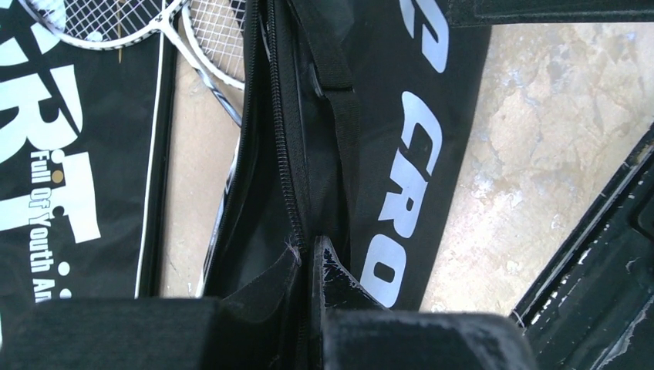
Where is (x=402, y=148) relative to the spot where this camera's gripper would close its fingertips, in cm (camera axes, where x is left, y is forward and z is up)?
(-4.9, 4.5, 4.8)

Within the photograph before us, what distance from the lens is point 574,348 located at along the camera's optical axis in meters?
0.280

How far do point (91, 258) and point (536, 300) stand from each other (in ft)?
1.315

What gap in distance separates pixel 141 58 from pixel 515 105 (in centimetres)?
35.5

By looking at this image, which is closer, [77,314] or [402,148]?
[77,314]

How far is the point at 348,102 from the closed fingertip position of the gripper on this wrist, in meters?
0.064

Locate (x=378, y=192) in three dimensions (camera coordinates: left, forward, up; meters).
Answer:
(-0.025, 0.182, -0.002)

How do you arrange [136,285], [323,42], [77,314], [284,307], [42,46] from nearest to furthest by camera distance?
[77,314] → [284,307] → [323,42] → [136,285] → [42,46]

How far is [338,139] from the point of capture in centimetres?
14.3

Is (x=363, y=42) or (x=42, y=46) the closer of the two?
(x=363, y=42)

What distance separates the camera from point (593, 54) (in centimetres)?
30.3

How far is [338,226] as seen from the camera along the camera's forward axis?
148mm

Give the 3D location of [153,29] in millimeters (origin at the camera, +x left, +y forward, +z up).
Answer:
(169, 311, 150)

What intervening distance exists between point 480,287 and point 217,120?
0.935ft

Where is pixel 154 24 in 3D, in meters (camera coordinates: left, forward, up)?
(0.168, 0.311, 0.156)

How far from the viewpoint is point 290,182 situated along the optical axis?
0.129m

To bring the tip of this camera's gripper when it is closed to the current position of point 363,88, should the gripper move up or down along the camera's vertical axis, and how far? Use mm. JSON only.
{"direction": "up", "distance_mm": 76}

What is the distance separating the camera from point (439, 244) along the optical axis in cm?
29.0

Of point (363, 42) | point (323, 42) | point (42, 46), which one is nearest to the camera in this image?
point (323, 42)

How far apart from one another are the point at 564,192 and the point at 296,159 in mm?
277

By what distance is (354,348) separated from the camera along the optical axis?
3.1cm

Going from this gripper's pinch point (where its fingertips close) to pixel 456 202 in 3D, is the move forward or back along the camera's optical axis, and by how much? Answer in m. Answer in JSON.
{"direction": "forward", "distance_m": 0.150}

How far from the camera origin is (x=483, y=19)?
13.7 cm

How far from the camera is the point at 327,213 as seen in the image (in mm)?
143

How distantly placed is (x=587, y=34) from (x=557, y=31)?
26 millimetres

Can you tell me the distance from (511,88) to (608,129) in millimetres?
93
